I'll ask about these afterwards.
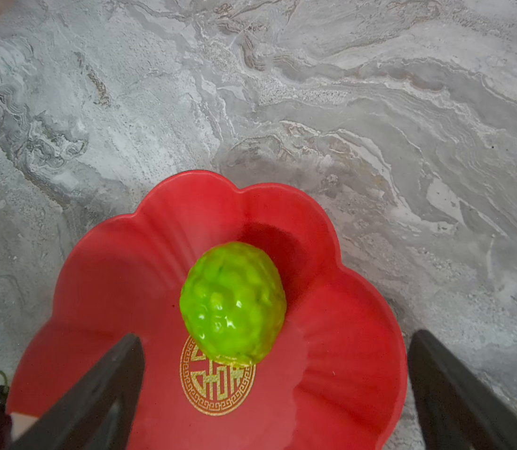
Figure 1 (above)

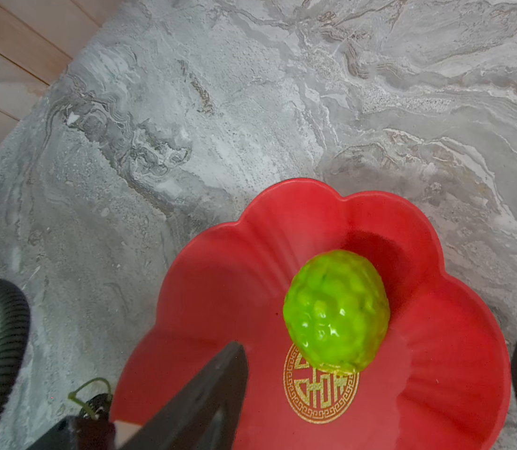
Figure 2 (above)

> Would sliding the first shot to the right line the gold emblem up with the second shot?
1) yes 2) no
1) yes
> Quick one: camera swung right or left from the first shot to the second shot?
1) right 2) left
2) left
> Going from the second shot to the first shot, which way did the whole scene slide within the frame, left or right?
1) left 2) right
1) left
